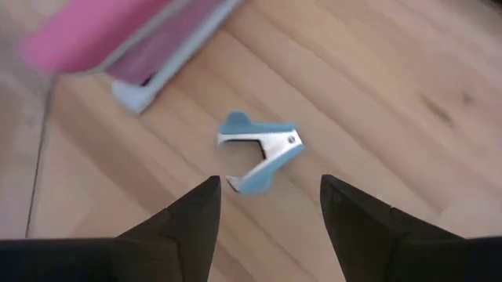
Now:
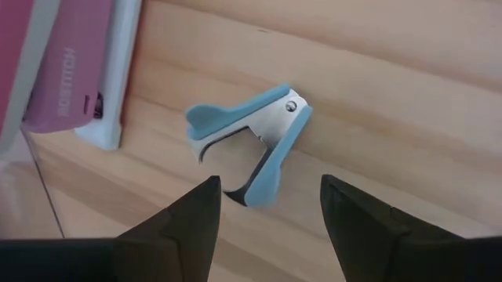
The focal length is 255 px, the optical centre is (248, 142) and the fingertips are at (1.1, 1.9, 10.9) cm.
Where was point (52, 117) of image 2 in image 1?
[126, 70]
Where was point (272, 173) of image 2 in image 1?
[265, 177]
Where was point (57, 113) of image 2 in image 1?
[128, 68]
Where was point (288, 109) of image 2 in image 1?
[288, 140]
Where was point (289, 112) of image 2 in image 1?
[288, 142]
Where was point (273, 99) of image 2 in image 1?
[281, 130]
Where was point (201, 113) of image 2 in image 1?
[236, 117]
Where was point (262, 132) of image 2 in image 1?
[266, 148]
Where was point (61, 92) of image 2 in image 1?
[139, 57]
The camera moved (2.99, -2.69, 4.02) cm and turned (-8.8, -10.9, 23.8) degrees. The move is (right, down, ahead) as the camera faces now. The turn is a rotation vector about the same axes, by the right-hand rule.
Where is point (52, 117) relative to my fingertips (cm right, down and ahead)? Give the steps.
Match in image 1: (126, 70)
Lens distortion: small
Without the rotation = (126, 70) rotated by (8.8, 10.9, -23.8) degrees = (151, 79)
Shift in x = 151 - 52 = 99 px
Pixels from centre = 151 - 248 = -97 px
Depth = (focal length * move right - pixels from centre * move ahead) / shift = (255 * 2.99 - (-97) * 4.02) / 99 = (762.45 - (-389.94)) / 99 = 1152.39 / 99 = 11.6 cm
Right of the camera = (x - centre x) * depth / focal length = (52 - 248) * 11.6 / 255 = -8.9 cm
Down from the camera = (y - centre y) * depth / focal length = (117 - 142) * 11.6 / 255 = -1.1 cm
Offset = (right, down, depth) - fingertips = (-8.9, -1.1, 11.6) - (1.1, 1.9, 10.9) = (-10.0, -3.0, 0.7) cm
Between the fingers? no
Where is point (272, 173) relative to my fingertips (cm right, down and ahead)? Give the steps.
Match in image 1: (265, 177)
Lens distortion: small
Without the rotation = (265, 177) rotated by (8.8, 10.9, -23.8) degrees = (318, 119)
Shift in y = 119 - 173 = -54 px
Pixels from centre = 119 - 142 = -23 px
Depth = (focal length * move down - pixels from centre * move ahead) / shift = (255 * (-2.69) - (-23) * 4.02) / (-54) = (-685.95 - (-92.46)) / (-54) = -593.49 / (-54) = 11.0 cm
Right of the camera = (x - centre x) * depth / focal length = (272 - 248) * 11.0 / 255 = 1.0 cm
Down from the camera = (y - centre y) * depth / focal length = (173 - 142) * 11.0 / 255 = 1.3 cm
Offset = (right, down, depth) - fingertips = (1.0, 1.3, 11.0) - (1.1, 1.9, 10.9) = (-0.1, -0.6, 0.1) cm
Between the fingers? yes
